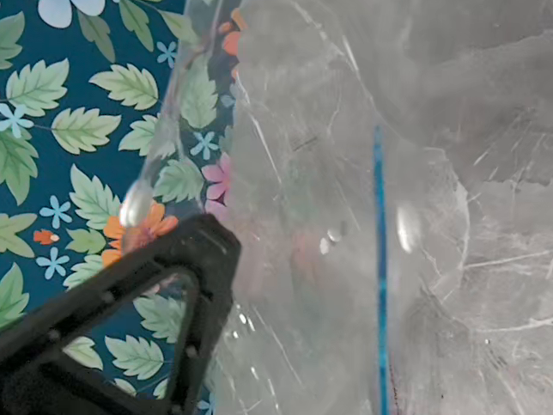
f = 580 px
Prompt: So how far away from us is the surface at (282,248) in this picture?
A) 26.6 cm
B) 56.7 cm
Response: B)

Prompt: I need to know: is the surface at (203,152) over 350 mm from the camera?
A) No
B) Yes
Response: B)

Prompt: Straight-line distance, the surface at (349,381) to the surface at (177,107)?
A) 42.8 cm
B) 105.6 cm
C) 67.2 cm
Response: A)

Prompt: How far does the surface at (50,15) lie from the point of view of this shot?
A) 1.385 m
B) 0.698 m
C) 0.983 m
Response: B)

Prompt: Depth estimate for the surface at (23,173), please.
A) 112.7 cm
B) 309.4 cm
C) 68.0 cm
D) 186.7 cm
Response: C)

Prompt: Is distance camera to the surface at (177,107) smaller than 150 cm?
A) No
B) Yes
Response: B)

